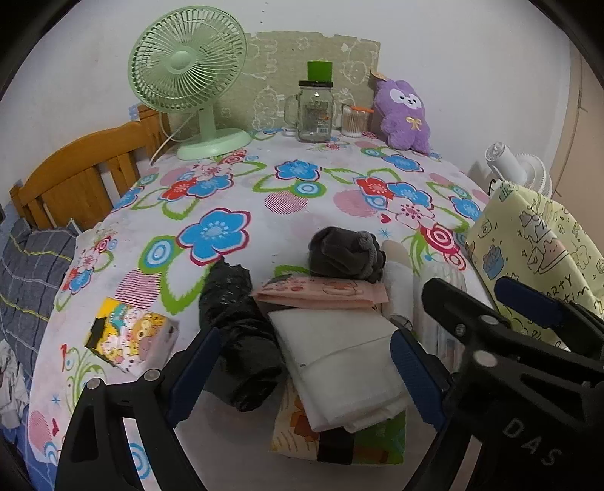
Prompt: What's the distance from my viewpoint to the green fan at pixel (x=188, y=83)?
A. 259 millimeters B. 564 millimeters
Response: A

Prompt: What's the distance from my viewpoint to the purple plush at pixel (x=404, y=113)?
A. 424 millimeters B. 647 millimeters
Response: A

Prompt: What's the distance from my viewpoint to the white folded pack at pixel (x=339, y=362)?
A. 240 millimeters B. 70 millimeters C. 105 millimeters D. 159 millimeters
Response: C

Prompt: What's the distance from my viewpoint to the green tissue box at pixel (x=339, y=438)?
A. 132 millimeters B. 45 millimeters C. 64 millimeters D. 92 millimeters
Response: D

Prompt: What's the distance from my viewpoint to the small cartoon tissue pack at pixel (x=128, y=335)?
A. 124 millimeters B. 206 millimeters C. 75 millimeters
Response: A

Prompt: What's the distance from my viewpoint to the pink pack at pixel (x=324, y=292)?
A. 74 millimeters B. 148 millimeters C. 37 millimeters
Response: B

